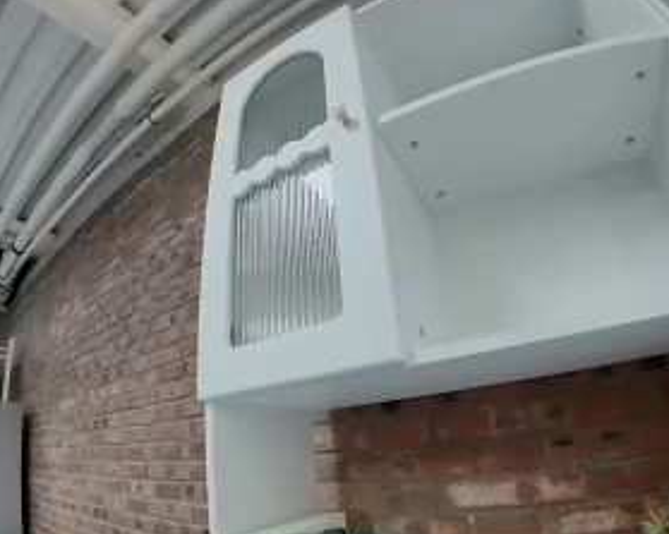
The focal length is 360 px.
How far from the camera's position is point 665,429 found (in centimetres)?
39.9

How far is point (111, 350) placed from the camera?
4.411 feet

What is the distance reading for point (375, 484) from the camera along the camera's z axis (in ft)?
1.985

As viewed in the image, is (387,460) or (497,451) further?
(387,460)

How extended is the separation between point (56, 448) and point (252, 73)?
6.331 feet

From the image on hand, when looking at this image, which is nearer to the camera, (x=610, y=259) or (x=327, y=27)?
(x=610, y=259)

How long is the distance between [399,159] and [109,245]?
169.3 cm

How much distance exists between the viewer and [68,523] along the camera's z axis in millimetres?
1190

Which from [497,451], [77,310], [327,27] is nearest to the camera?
[497,451]

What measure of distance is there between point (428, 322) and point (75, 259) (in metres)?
2.301

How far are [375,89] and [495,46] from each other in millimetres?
338

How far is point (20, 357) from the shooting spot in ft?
7.390

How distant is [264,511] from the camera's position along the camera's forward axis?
18.30 inches

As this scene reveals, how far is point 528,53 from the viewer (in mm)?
685

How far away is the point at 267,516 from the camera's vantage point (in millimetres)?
464

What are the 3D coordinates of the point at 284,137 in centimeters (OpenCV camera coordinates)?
(-7.9, -20.6, 58.1)

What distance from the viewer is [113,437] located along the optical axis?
1.151m

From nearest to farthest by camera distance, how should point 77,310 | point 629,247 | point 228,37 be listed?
point 629,247, point 228,37, point 77,310

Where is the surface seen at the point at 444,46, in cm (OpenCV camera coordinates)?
(21.4, -45.5, 69.8)

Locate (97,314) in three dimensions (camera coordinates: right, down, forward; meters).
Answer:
(-1.116, 0.180, 1.539)

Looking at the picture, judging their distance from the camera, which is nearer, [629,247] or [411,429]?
[629,247]

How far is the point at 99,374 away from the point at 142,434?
478 mm

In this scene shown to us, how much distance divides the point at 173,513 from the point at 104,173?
181.4cm
